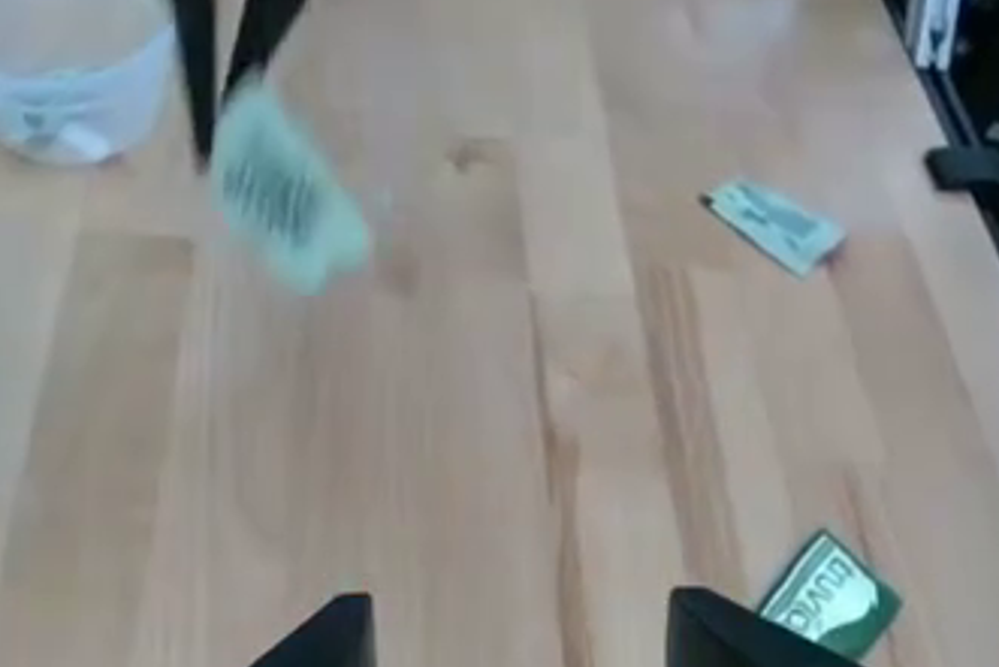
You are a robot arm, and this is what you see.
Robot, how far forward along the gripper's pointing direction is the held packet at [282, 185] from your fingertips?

0.196 metres

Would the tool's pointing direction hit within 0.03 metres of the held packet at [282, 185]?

No

